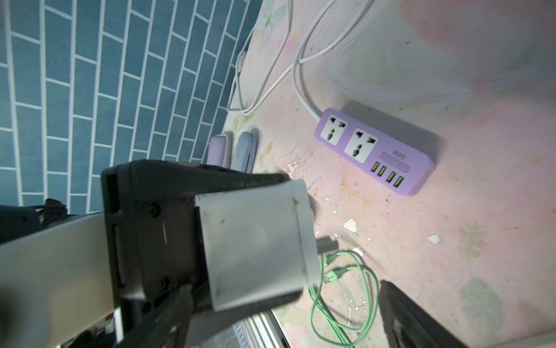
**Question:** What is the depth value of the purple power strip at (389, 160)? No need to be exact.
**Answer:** Approximately 0.23 metres.

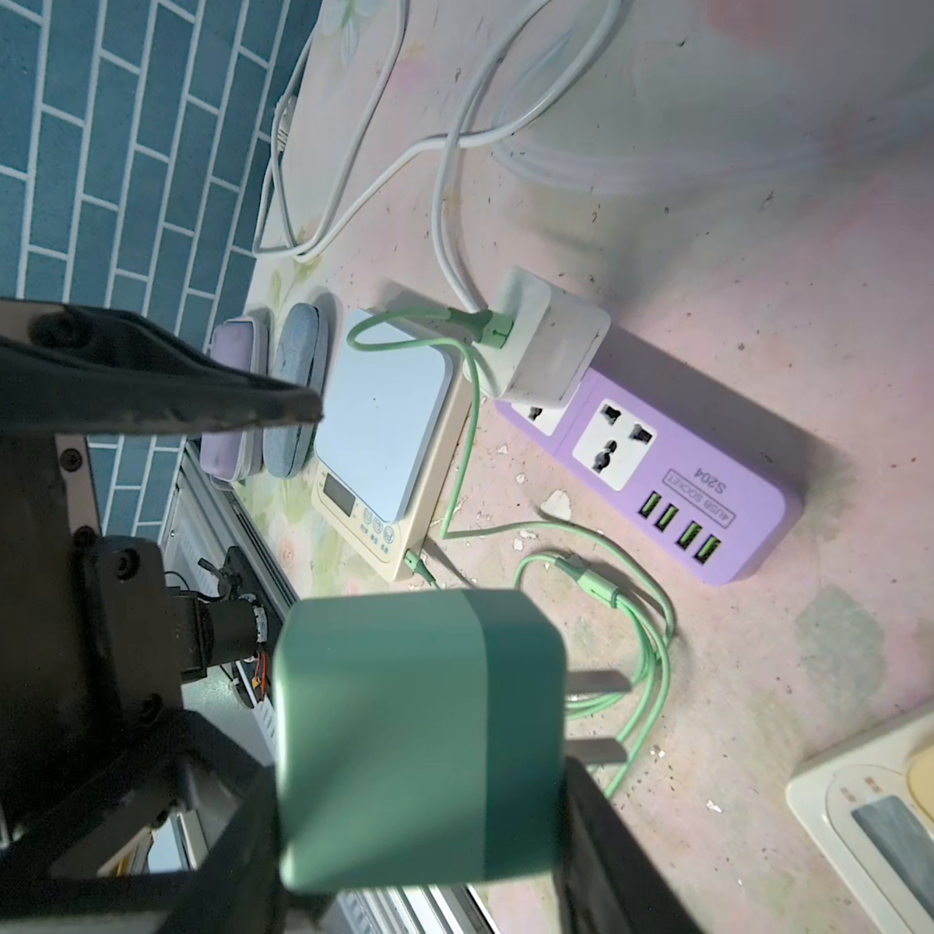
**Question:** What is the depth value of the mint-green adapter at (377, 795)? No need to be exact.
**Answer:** Approximately 0.08 metres.

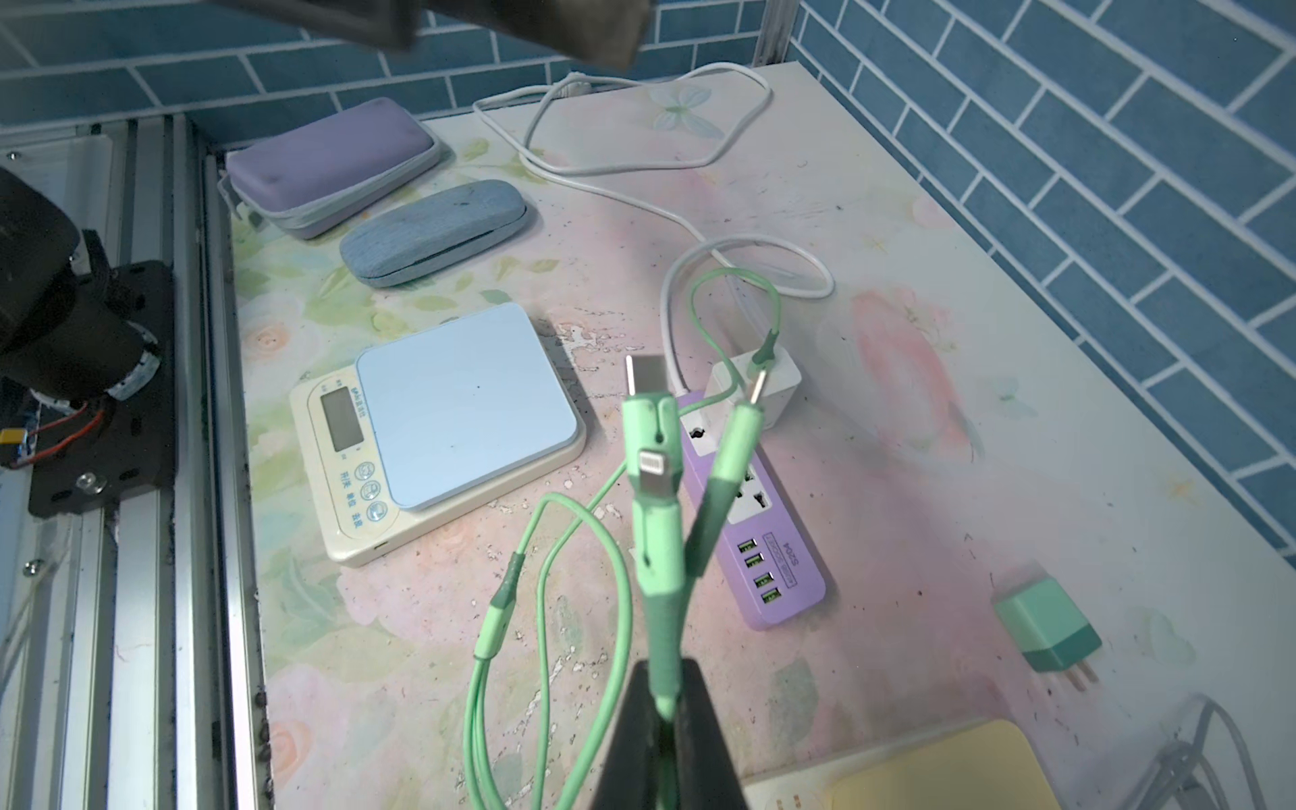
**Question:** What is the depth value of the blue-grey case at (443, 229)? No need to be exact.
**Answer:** Approximately 0.39 metres.

